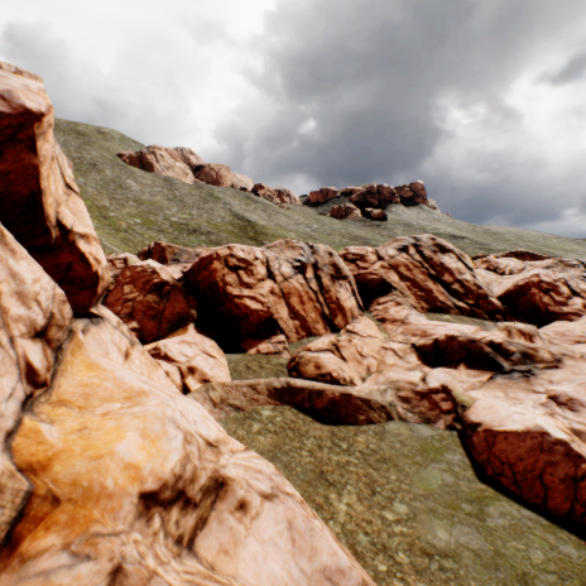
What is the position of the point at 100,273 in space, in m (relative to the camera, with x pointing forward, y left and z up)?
(15.88, 7.86, 0.82)

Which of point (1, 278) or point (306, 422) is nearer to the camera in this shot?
point (1, 278)

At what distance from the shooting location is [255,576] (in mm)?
9057

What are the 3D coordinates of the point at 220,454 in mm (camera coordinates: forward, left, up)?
(11172, 1999, -4296)

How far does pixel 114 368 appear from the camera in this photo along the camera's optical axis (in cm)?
1165

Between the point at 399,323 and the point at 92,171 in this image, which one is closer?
the point at 399,323

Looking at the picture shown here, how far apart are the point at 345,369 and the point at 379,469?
24.5 feet

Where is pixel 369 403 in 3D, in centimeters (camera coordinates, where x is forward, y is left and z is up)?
(2210, -391, -570)

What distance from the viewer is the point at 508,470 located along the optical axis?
18.4 m

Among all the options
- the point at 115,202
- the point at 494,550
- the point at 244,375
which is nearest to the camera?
the point at 494,550

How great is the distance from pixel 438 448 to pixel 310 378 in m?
7.61

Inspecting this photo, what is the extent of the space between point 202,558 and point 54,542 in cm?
296

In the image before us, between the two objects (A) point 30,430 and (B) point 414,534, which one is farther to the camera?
(B) point 414,534

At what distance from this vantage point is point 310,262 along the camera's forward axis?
109 ft

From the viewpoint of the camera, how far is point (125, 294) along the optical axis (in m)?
28.5

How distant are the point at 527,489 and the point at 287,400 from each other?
11.0 meters

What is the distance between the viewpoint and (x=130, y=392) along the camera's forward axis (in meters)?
10.5

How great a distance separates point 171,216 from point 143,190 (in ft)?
45.5

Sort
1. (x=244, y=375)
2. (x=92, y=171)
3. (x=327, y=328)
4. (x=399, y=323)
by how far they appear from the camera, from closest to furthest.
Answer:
1. (x=244, y=375)
2. (x=327, y=328)
3. (x=399, y=323)
4. (x=92, y=171)

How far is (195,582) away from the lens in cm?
793

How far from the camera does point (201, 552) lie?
8717mm

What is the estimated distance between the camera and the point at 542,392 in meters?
23.3

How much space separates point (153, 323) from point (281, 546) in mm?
20102
